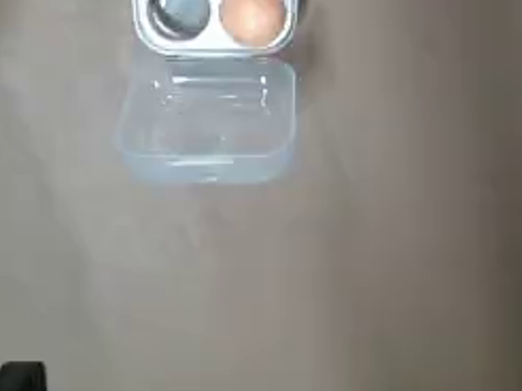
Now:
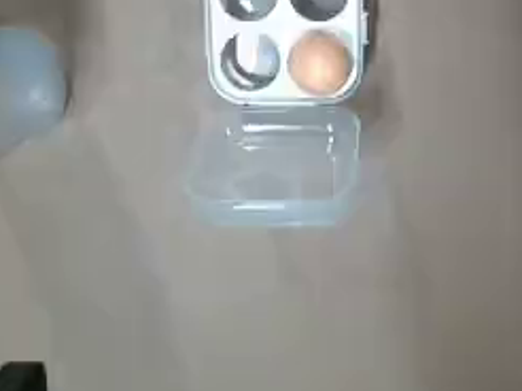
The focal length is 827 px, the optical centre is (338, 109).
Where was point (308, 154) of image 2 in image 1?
[242, 107]
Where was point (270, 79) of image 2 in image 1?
[200, 29]
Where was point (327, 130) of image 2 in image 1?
[261, 82]
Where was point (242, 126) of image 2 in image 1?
[172, 78]
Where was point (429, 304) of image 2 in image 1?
[361, 257]
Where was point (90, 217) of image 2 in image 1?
[4, 176]
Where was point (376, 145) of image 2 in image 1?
[308, 98]
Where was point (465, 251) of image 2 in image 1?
[397, 204]
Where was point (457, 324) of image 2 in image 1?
[388, 275]
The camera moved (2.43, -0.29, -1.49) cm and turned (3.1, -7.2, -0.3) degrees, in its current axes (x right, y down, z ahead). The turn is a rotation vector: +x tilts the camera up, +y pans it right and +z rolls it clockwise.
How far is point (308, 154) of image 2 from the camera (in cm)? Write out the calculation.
Same point in image 1: (242, 107)
Lens distortion: small
Without the rotation = (242, 107) rotated by (-3.1, 7.2, 0.3) degrees = (346, 151)
Disparity in x = 346 - 308 = 38 px
Pixels from centre = 346 - 338 = 8 px
Depth = (focal length * move right - pixels from centre * move ahead) / disparity = (827 * 2.43 - 8 * (-1.49)) / 38 = (2009.61 - (-11.92)) / 38 = 2021.53 / 38 = 53.2 cm
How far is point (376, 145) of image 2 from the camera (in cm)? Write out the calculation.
Same point in image 1: (308, 98)
Lens distortion: small
Without the rotation = (308, 98) rotated by (-3.1, 7.2, 0.3) degrees = (412, 143)
Disparity in x = 412 - 376 = 36 px
Pixels from centre = 412 - 338 = 74 px
Depth = (focal length * move right - pixels from centre * move ahead) / disparity = (827 * 2.43 - 74 * (-1.49)) / 36 = (2009.61 - (-110.26)) / 36 = 2119.87 / 36 = 58.9 cm
